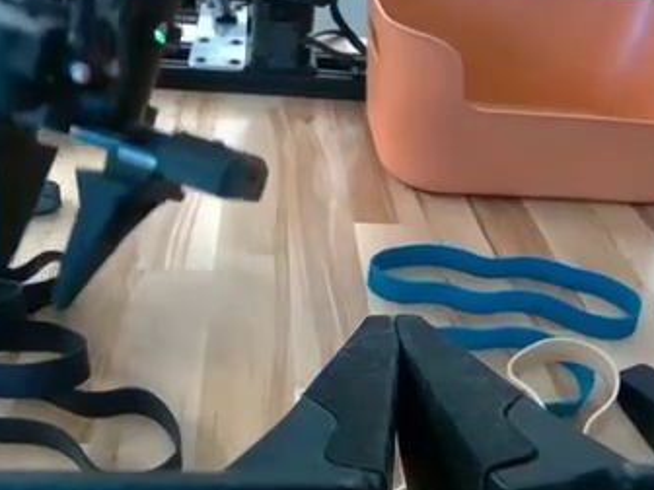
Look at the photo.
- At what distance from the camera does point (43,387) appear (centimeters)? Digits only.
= 26.7
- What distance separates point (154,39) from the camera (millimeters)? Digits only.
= 276
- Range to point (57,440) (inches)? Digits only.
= 10.2
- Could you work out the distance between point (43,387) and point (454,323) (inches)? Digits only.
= 8.1
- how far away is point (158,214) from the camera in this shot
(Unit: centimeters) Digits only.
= 41.0
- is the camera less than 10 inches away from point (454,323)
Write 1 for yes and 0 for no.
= 0
